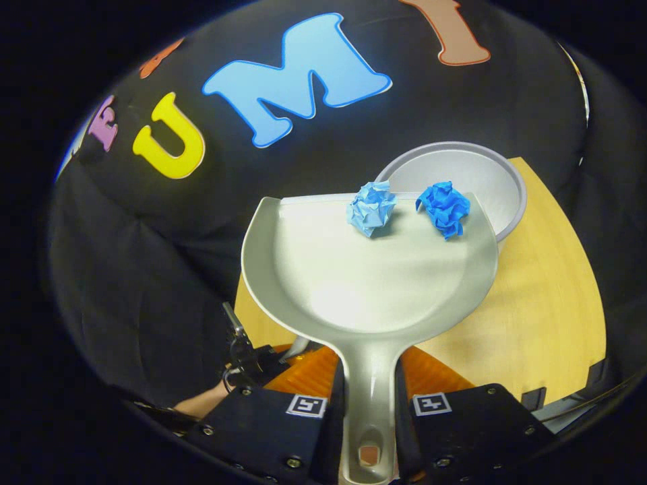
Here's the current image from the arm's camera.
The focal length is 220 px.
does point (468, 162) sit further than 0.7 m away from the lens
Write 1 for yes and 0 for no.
0
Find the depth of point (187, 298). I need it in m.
0.874 m.
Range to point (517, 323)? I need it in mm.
282 mm.
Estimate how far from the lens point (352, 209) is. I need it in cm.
18.9 cm.
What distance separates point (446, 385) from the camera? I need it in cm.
7.0 cm.
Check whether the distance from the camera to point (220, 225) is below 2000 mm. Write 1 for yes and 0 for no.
1
